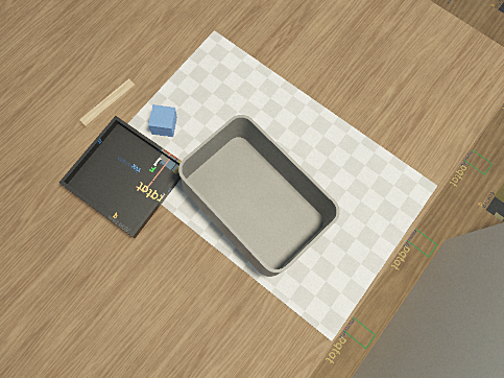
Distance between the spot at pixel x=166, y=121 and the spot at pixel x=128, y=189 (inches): 5
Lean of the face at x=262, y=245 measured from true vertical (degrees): 90
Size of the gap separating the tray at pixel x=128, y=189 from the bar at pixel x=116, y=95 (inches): 1
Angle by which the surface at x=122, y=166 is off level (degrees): 0
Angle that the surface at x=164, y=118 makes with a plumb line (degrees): 90
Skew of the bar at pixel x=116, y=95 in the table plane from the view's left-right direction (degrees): 46
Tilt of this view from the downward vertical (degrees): 16
